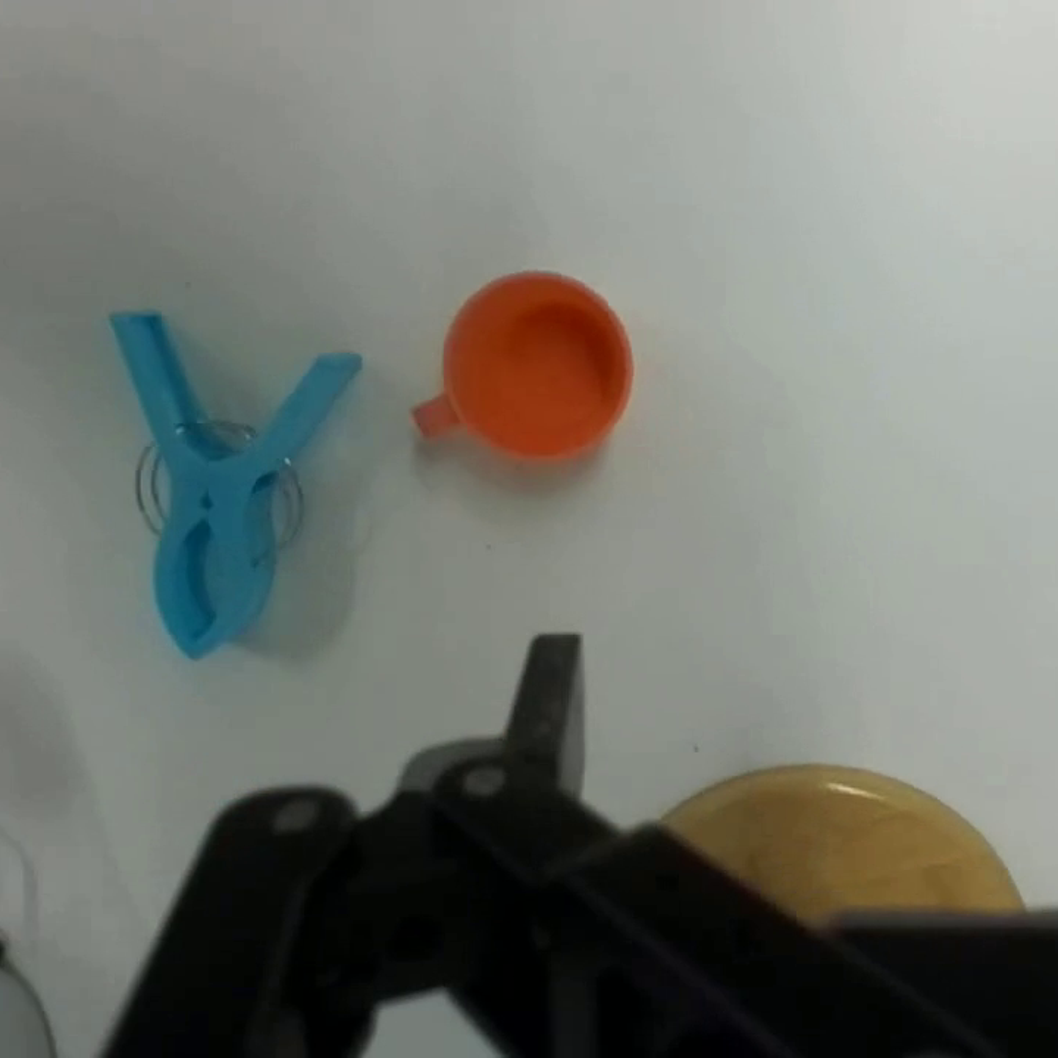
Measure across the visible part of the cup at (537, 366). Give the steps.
Physical size ~ 6.2 cm
Endpoints: (499, 456), (575, 279)
Apparent size = sqrt((575 - 499)**2 + (456 - 279)**2) = 193 px
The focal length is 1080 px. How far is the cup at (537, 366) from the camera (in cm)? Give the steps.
Distance from the camera = focal length * physical size / apparent size = 1080 * 6.2 / 193 = 34.7 cm
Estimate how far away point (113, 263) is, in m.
0.37
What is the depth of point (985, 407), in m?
0.36
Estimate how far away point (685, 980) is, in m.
0.08
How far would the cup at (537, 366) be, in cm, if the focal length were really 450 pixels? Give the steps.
Distance from the camera = focal length * physical size / apparent size = 450 * 6.2 / 193 = 14.5 cm
